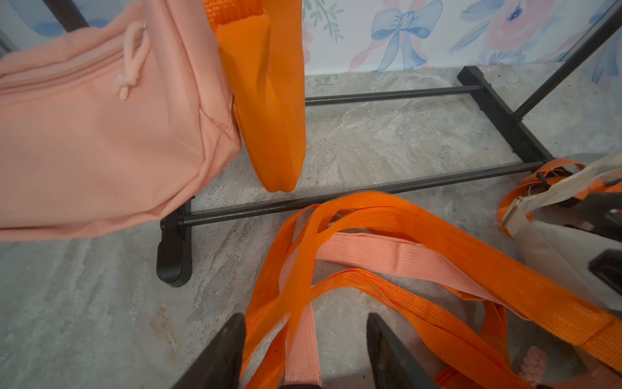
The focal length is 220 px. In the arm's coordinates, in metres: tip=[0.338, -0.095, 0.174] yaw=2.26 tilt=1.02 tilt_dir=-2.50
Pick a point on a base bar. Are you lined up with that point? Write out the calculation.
Base bar: pixel (242, 210)
Spot straight below the gripper: (297, 333)
Gap right in the picture ≈ -0.074 m
Gap up in the picture ≈ 0.131 m
Picture right, in the arm's axes = (cos(yaw), sin(yaw)) = (cos(2.26), sin(2.26)) = (-0.636, 0.772)
Picture up, in the arm's axes = (-sin(yaw), cos(yaw)) = (-0.772, -0.636)
Move = gap right * picture right + gap up * picture up = -0.074 * (-0.636, 0.772) + 0.131 * (-0.772, -0.636) = (-0.054, -0.140) m
Target = tip + move = (0.338, -0.095) + (-0.054, -0.140) = (0.284, -0.235) m
Length of the move = sqrt((-0.054)^2 + (-0.140)^2) = 0.150 m
Lined up (within 0.02 m)? 0.150 >= 0.02, so no
